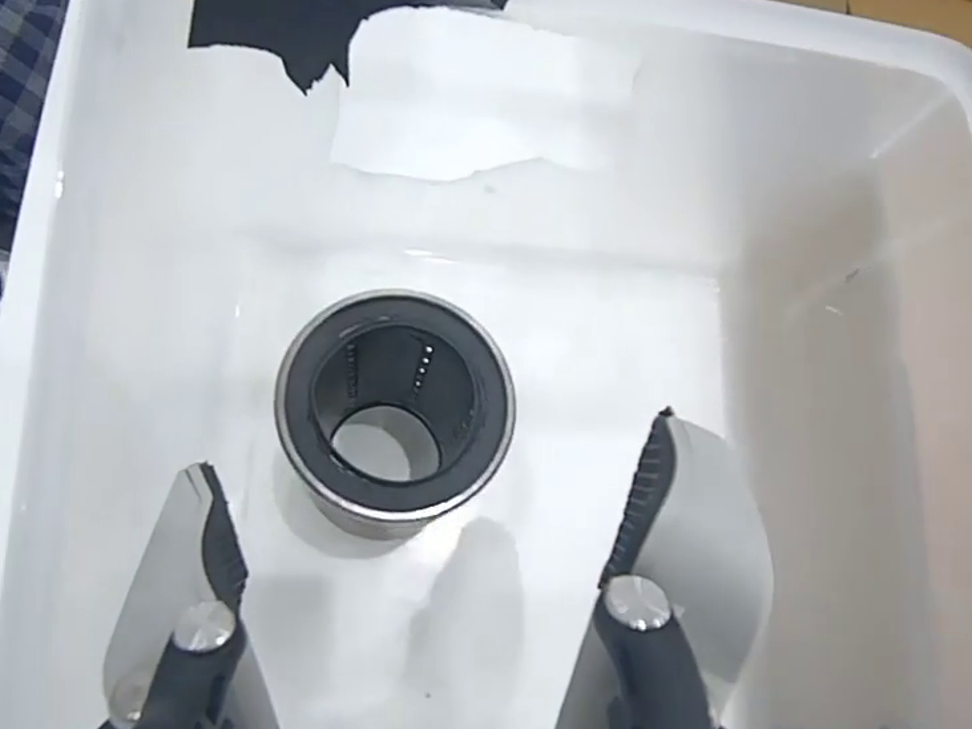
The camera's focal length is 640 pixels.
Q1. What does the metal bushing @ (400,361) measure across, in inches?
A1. 2.0

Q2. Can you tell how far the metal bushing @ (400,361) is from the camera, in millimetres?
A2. 157

